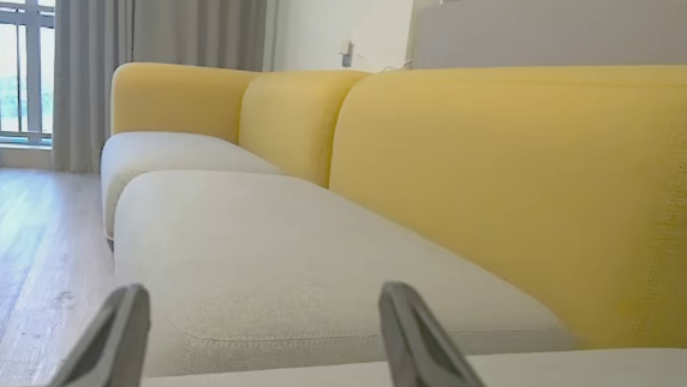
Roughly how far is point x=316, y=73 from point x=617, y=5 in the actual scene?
1.02 m.
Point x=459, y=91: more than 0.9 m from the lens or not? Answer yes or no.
Yes.
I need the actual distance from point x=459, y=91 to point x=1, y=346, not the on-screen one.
1.10 m.
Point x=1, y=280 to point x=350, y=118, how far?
1.08 m.
